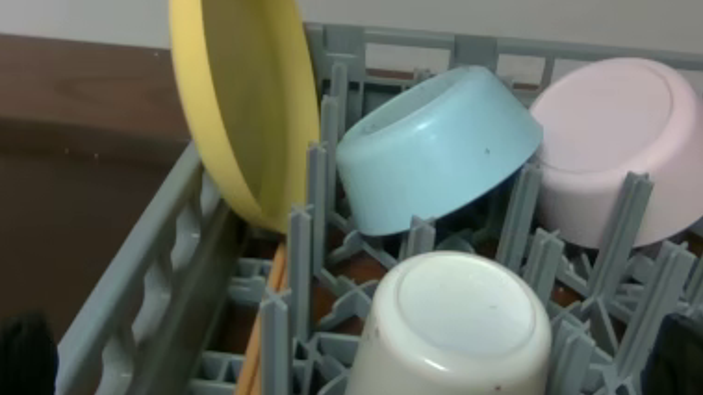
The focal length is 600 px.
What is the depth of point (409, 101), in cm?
33.6
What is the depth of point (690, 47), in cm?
56.7
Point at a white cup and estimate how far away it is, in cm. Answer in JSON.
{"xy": [451, 358], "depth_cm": 17.4}
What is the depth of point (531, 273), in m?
0.270
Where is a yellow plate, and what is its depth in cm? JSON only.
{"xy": [236, 34], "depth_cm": 34.6}
